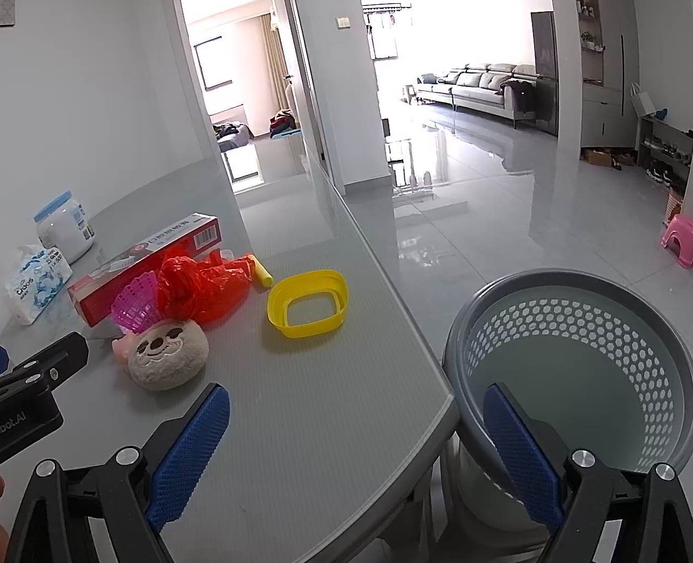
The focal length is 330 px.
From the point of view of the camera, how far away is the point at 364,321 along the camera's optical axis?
27.9 centimetres

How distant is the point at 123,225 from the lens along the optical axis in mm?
703

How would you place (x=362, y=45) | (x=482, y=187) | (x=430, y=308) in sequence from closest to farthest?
(x=430, y=308), (x=362, y=45), (x=482, y=187)

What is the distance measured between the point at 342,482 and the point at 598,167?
3559mm

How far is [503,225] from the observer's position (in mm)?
1779

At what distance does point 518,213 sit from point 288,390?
2055mm

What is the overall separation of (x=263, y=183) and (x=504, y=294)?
1.698ft

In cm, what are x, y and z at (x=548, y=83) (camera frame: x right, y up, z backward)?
(247.0, 253.2, -298.8)

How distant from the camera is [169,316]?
252 millimetres

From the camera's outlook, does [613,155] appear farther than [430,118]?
No

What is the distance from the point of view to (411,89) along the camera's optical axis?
5.744 metres

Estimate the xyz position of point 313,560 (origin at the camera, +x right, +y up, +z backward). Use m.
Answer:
(-0.020, -0.152, -0.133)

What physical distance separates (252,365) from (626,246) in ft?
6.914

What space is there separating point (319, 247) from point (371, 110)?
2.133m

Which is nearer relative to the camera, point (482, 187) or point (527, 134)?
point (482, 187)

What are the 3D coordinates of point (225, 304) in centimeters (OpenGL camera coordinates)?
(-11.8, -2.1, -30.8)

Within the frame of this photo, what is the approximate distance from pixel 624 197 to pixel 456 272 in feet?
6.151

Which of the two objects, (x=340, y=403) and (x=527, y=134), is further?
(x=527, y=134)

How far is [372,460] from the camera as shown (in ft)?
0.587

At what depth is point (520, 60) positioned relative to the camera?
3419 millimetres

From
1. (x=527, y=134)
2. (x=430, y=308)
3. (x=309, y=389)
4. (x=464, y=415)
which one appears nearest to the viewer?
(x=464, y=415)

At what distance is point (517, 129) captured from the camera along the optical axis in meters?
3.628

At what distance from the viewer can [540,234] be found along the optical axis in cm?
165.4
